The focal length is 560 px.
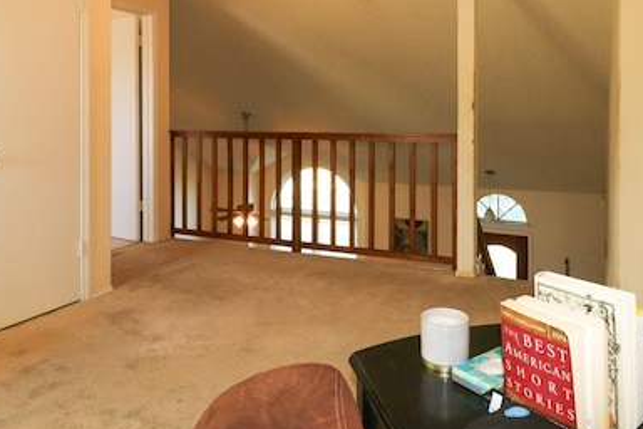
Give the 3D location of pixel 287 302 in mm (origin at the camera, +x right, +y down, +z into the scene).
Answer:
(-190, 496, 3285)

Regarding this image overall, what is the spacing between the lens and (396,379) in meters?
1.16

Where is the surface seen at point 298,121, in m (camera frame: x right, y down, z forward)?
(-0.26, -1.14, 6.75)

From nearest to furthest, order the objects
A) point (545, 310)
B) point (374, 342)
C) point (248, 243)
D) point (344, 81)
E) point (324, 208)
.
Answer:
point (545, 310) < point (374, 342) < point (248, 243) < point (344, 81) < point (324, 208)

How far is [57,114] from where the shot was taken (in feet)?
10.0

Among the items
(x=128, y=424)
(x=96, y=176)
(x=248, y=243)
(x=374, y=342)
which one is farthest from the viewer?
(x=248, y=243)

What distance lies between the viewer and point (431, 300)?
129 inches

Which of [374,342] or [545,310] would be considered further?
[374,342]

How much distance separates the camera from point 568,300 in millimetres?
931

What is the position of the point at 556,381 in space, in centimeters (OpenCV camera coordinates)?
(38, 26, 90)

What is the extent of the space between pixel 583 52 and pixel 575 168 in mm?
1994

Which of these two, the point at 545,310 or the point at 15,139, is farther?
the point at 15,139

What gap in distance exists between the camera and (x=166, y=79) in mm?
4750

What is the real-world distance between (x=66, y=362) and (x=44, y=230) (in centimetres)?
88

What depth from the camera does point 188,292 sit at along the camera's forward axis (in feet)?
11.5

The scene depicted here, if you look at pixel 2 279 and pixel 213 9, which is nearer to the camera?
pixel 2 279

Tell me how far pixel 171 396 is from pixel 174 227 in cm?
305

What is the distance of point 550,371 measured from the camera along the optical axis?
90cm

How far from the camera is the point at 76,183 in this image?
10.6 ft

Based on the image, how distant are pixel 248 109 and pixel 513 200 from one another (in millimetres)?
3563

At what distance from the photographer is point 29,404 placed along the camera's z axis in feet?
7.09

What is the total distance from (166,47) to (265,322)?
2831mm

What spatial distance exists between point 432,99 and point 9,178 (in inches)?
157
